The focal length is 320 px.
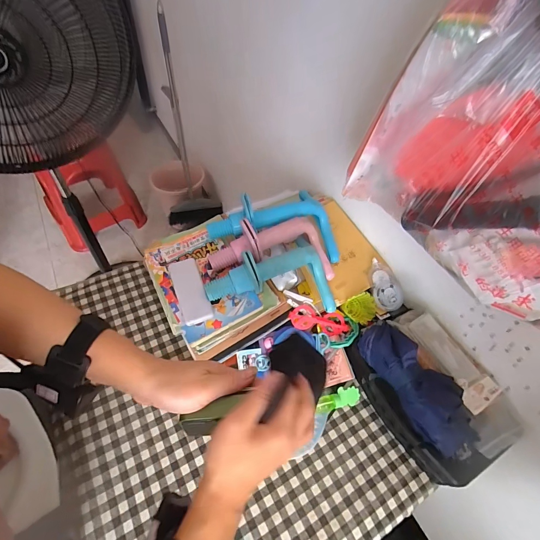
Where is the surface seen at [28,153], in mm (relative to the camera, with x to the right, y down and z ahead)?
(-505, -245, 667)

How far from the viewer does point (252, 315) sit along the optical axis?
584 mm

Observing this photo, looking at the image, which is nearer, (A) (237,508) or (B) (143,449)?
(A) (237,508)

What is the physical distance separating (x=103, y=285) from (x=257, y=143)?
1276mm

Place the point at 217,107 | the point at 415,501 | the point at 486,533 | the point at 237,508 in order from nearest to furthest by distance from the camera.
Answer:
the point at 237,508
the point at 415,501
the point at 486,533
the point at 217,107

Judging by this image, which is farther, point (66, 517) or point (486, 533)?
point (486, 533)

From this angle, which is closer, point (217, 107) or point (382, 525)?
point (382, 525)

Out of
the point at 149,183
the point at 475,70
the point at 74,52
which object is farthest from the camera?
the point at 149,183

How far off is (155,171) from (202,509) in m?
1.633

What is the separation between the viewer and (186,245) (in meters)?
0.634

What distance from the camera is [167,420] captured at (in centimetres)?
54.0

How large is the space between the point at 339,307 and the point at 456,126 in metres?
0.379

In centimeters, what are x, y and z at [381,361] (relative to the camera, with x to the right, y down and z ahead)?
(18.4, 15.1, 52.7)

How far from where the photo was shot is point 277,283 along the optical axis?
622mm

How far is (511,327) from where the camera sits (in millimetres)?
487

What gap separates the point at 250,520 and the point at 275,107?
1.488 m

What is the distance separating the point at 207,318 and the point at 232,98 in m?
1.183

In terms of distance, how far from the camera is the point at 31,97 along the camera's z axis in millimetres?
601

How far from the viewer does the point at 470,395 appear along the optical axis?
51.4 cm

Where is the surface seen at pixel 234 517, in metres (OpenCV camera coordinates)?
(-0.029, 0.202, 0.260)

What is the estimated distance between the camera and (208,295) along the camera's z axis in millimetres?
562

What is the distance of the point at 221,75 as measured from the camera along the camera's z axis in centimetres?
124.5

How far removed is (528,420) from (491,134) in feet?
1.484
